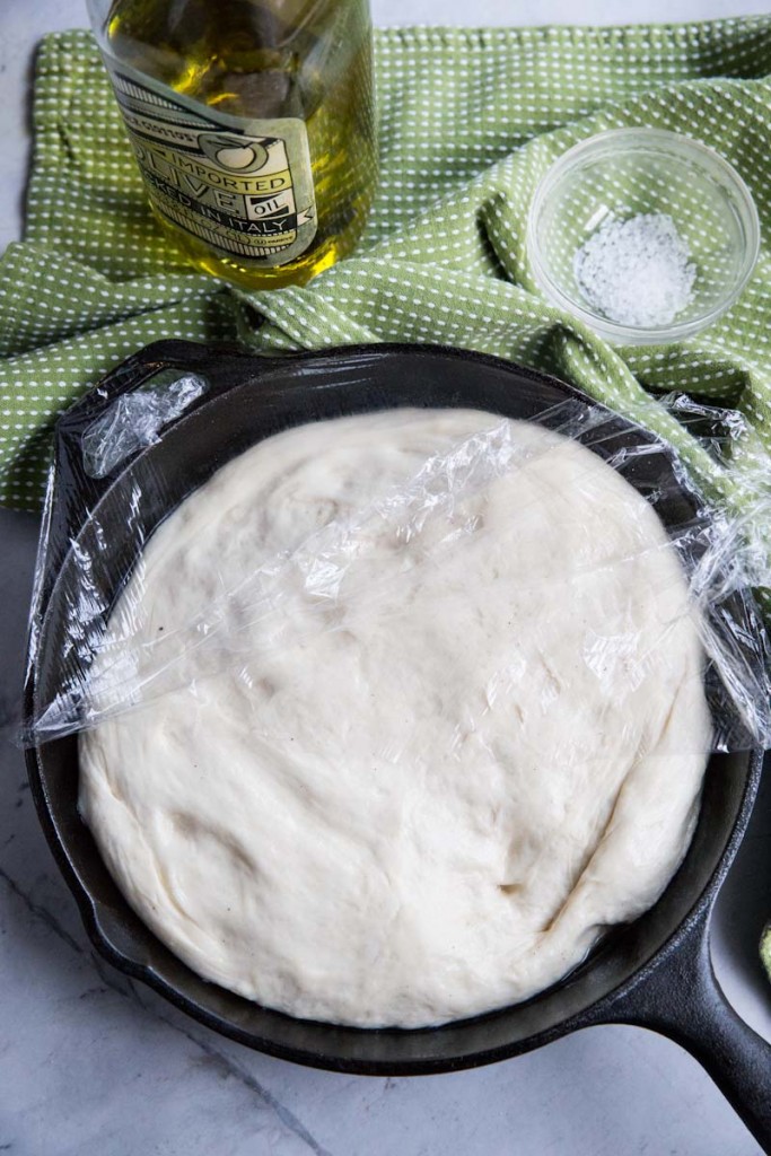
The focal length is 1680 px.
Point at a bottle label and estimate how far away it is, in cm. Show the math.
Position in the image: (220, 172)
Edges: (106, 62), (309, 241)
Size in pixels = √((309 - 106)² + (241 - 62)²) = 271 px
Real size ≈ 9.4 cm
Depth = focal length × real size / size in pixels = 1680 × 9.4 / 271 = 58.3 cm
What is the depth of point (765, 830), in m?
0.63
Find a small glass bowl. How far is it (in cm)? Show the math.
Position in the image: (631, 193)
Edges: (532, 204), (759, 239)
Size in pixels = √((759 - 532)² + (239 - 204)²) = 230 px
Real size ≈ 9.0 cm
Depth = focal length × real size / size in pixels = 1680 × 9.0 / 230 = 65.7 cm
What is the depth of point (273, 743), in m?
0.55
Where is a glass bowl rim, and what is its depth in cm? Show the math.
Position in the image: (678, 154)
Edges: (566, 311), (720, 154)
Size in pixels = √((720 - 566)² + (311 - 154)²) = 220 px
Real size ≈ 8.5 cm
Depth = focal length × real size / size in pixels = 1680 × 8.5 / 220 = 64.9 cm
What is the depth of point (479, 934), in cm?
54.2
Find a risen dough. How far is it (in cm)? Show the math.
Position in the image: (410, 729)
Edges: (164, 937), (655, 522)
Size in pixels = √((655 - 164)² + (937 - 522)²) = 643 px
Real size ≈ 21.1 cm
Depth = focal length × real size / size in pixels = 1680 × 21.1 / 643 = 55.1 cm
